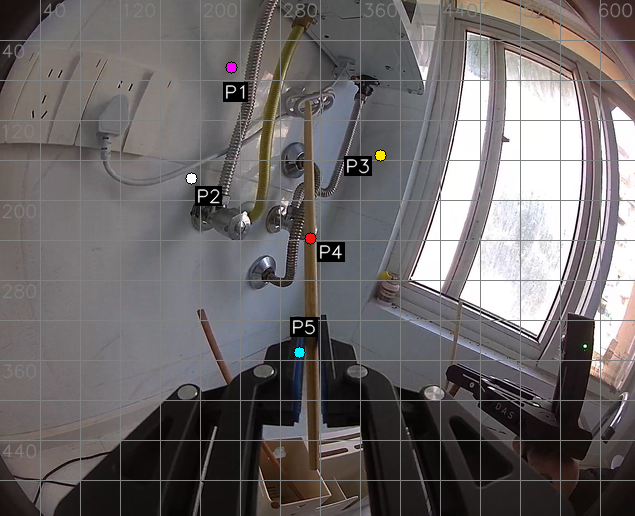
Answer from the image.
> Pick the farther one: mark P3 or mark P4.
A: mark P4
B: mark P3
B
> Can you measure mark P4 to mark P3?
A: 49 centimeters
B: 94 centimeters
A
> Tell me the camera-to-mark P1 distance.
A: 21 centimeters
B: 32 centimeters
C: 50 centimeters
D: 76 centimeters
A
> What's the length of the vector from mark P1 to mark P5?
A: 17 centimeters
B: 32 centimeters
B
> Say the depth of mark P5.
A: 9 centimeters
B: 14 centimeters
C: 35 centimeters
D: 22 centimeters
A
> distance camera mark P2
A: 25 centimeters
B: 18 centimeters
A
